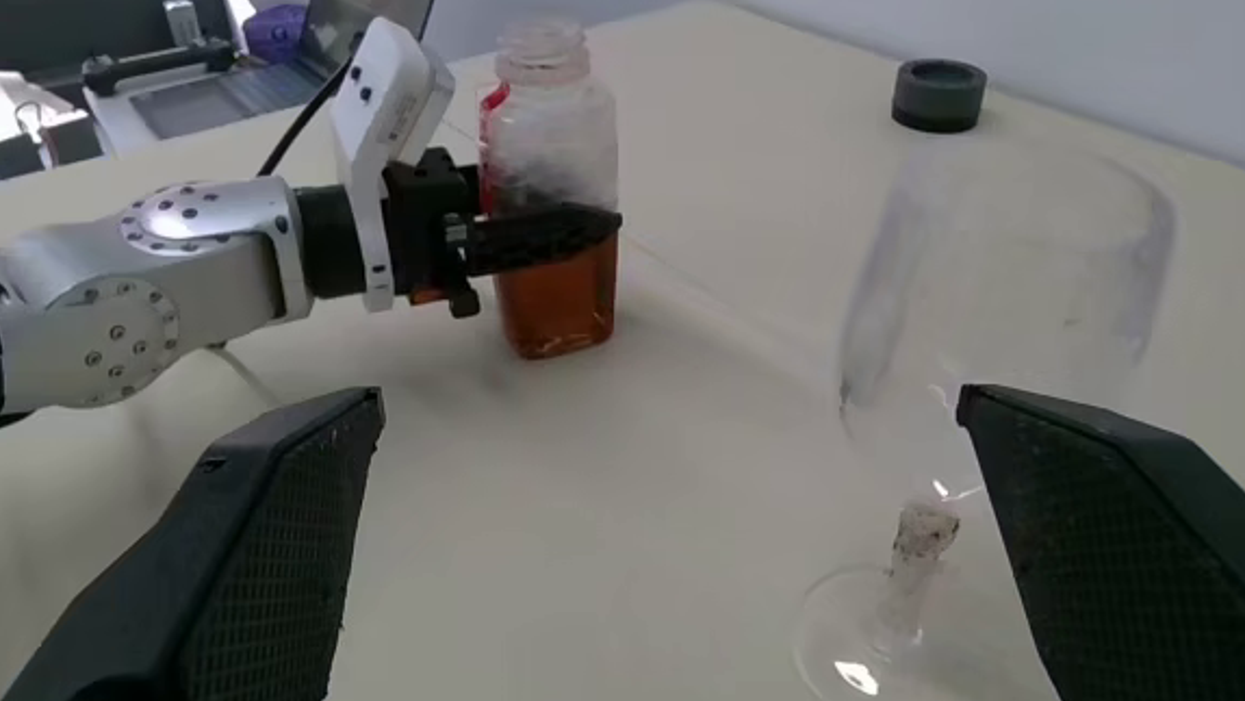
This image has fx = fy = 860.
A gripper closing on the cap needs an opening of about 5.6 cm.
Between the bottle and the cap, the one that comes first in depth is the bottle.
